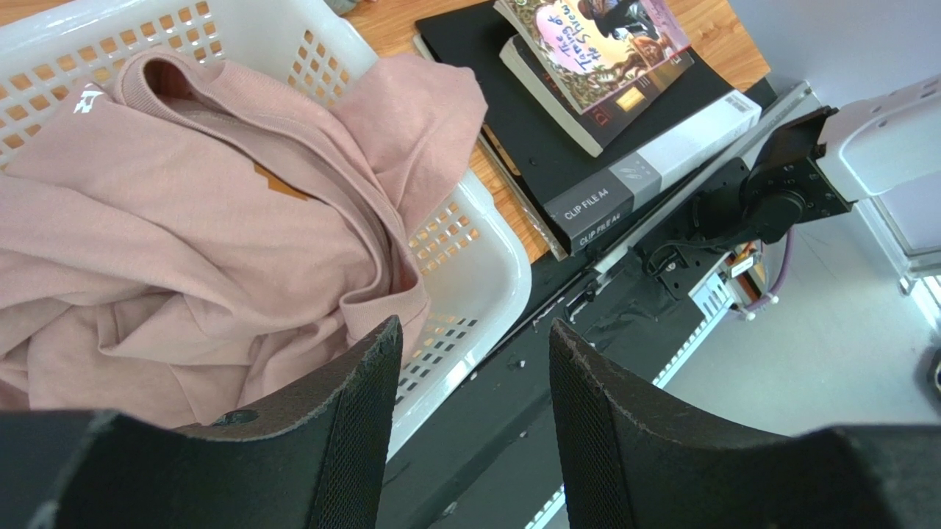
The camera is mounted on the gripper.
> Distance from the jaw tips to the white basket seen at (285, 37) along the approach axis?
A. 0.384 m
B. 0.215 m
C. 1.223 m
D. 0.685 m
B
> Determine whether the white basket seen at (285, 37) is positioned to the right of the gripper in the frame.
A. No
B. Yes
A
